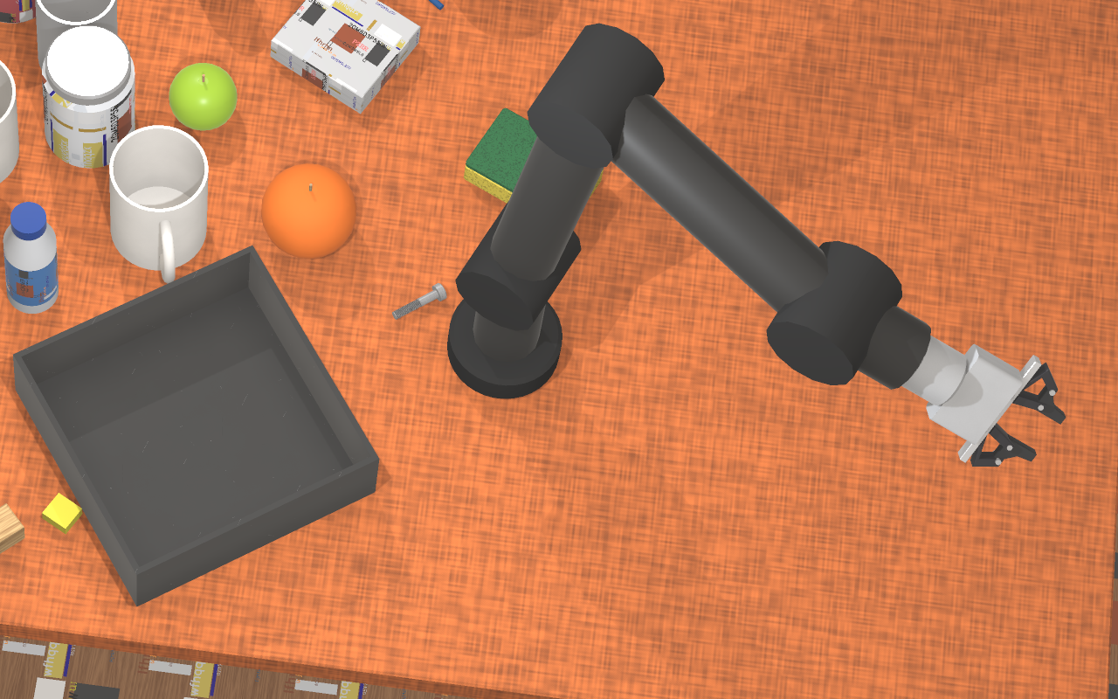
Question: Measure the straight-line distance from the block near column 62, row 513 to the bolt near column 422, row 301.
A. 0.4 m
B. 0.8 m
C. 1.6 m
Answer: A

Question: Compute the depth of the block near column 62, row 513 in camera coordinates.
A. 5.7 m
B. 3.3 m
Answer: B

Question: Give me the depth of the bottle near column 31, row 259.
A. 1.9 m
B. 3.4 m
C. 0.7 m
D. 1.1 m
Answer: B

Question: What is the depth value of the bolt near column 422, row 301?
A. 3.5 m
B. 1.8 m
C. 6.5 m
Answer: A

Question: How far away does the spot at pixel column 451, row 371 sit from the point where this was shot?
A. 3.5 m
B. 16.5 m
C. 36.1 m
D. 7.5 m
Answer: A

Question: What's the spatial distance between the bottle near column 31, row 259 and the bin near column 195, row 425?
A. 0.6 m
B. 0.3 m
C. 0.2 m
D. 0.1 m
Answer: C

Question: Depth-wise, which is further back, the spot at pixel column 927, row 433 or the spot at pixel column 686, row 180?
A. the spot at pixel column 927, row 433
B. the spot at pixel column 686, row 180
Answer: A

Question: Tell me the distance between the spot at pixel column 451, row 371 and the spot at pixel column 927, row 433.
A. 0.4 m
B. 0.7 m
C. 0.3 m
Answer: A

